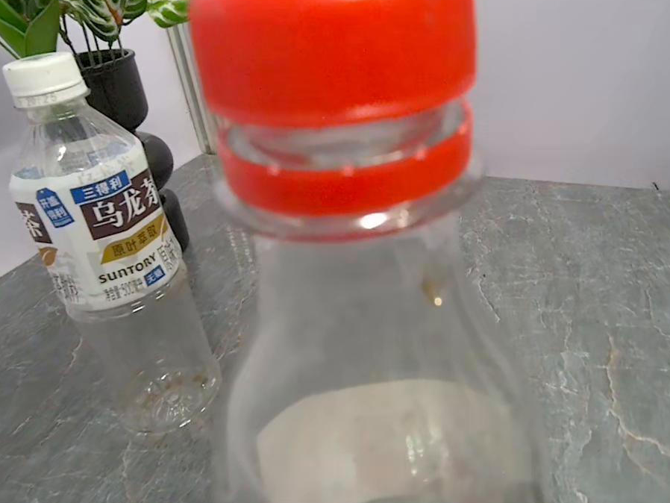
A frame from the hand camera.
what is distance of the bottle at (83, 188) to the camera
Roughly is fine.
Close to 23 centimetres.

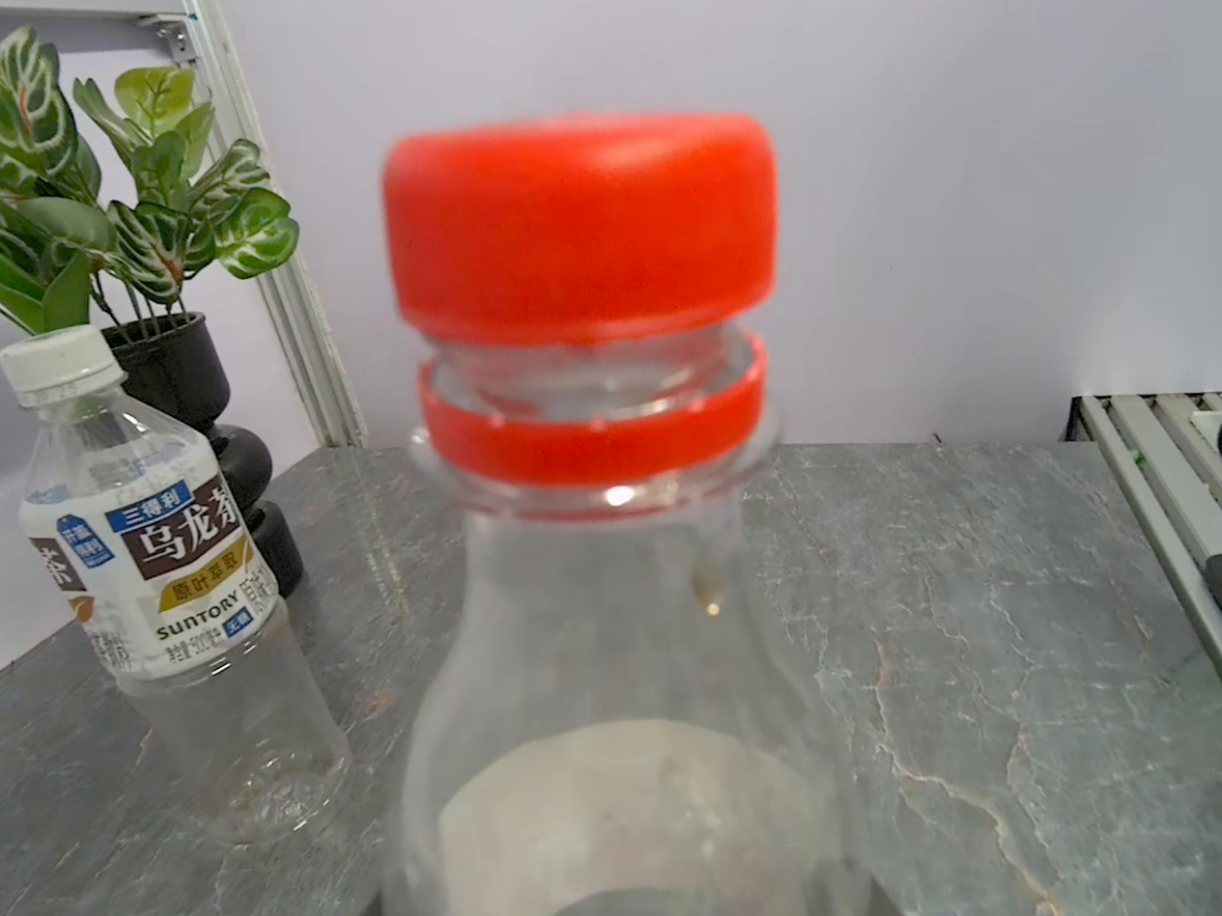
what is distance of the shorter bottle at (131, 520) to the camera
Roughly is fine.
Close to 24 centimetres.

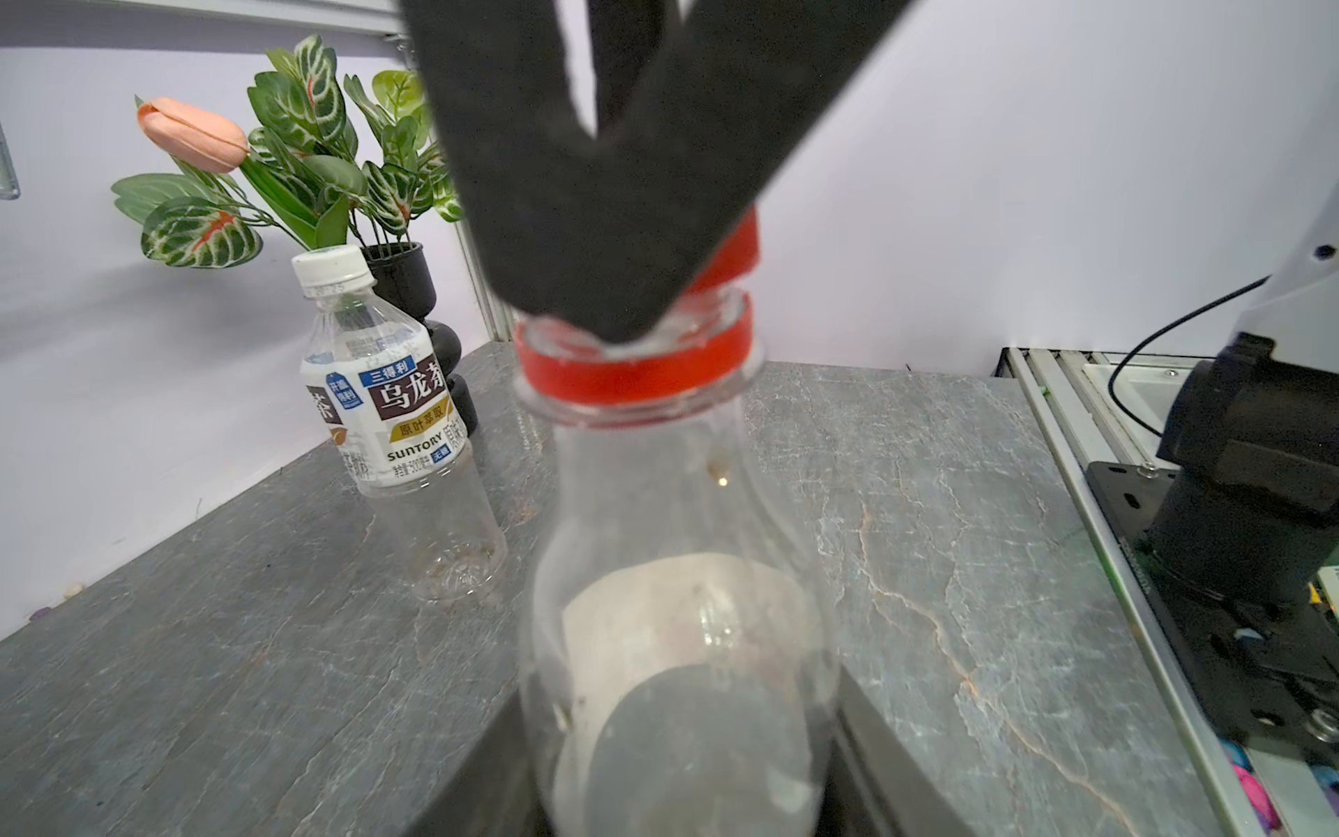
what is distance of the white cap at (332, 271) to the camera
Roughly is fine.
Close to 23 centimetres.

